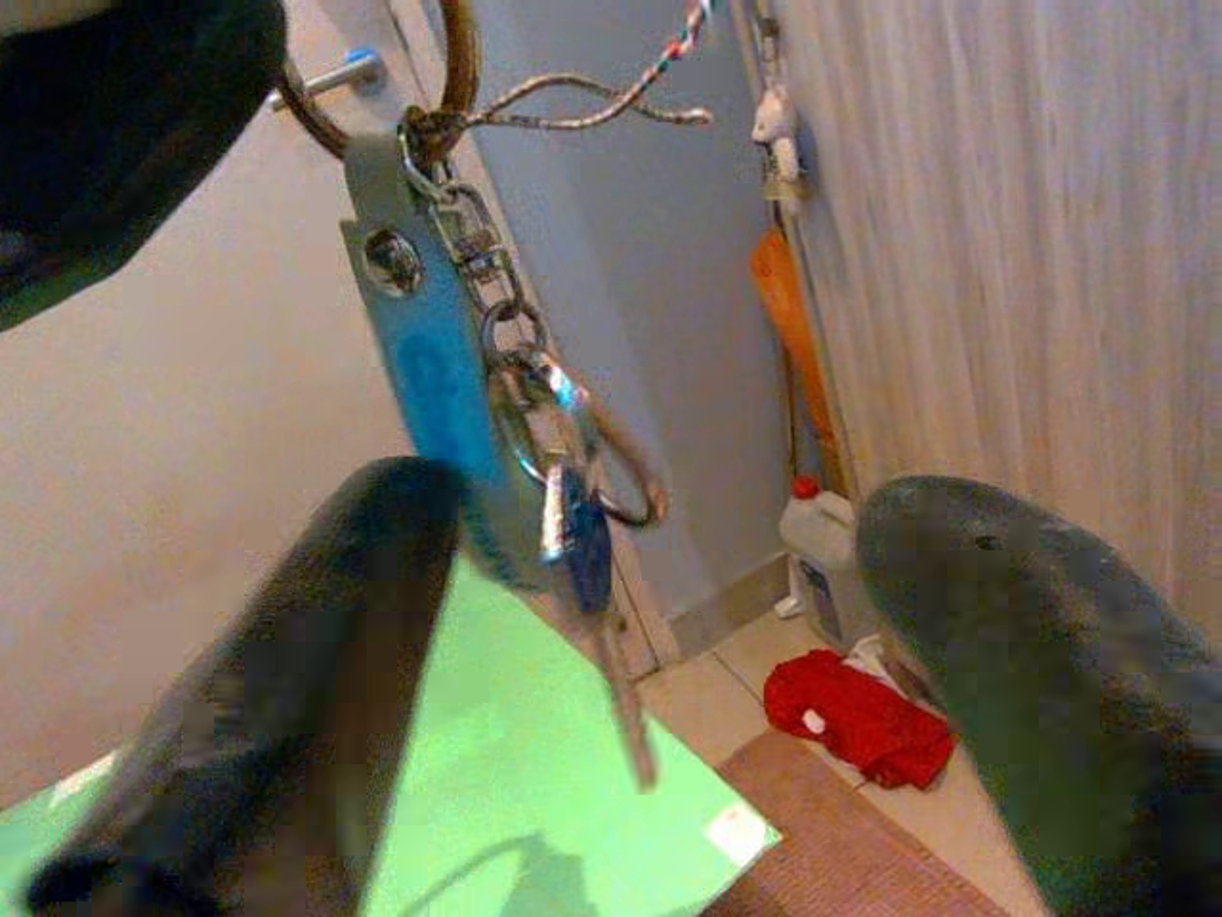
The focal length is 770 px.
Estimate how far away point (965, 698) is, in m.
0.08
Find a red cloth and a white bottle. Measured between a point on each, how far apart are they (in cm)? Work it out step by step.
Red cloth: at (858, 717), depth ≈ 100.9 cm
White bottle: at (823, 553), depth ≈ 106.1 cm
Difference in the image plane ≈ 21.2 cm
Depth difference = 106.1 - 100.9 = 5.2 cm
Distance = sqrt(difference in the image plane^2 + depth difference^2) = sqrt(21.2^2 + 5.2^2) = 21.8 cm
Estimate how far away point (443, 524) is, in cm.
9.4
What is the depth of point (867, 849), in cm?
88.2
